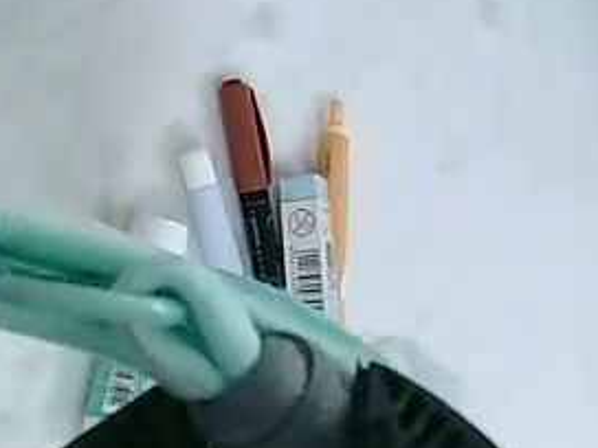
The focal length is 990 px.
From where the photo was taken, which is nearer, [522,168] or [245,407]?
[245,407]

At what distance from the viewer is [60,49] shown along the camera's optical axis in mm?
343

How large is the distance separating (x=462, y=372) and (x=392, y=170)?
0.295 ft

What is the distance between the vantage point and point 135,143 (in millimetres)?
352

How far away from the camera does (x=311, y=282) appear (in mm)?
372

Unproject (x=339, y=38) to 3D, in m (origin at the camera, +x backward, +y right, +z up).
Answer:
(-0.404, 0.016, 0.075)

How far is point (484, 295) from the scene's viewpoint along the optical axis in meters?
0.42

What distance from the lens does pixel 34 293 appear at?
0.12 metres

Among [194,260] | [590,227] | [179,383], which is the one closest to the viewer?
[179,383]

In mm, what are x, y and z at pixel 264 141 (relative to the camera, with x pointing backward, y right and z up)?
(-375, -13, 31)

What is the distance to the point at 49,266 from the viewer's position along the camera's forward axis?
123mm

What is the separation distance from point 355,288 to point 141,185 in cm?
9.6

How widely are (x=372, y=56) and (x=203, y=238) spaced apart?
11.1cm

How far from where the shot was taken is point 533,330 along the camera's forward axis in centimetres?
43.5

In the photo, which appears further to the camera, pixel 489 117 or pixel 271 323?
pixel 489 117

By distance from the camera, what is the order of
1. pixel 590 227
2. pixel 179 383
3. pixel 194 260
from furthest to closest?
1. pixel 590 227
2. pixel 194 260
3. pixel 179 383

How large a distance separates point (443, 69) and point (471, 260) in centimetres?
8.3

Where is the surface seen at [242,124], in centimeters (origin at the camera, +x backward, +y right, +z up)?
(-36.7, -2.1, 3.7)

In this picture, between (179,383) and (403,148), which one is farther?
(403,148)

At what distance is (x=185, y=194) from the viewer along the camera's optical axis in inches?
14.13

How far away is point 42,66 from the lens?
1.111 ft

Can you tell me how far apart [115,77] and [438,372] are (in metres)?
0.17

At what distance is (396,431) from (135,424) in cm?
3.3
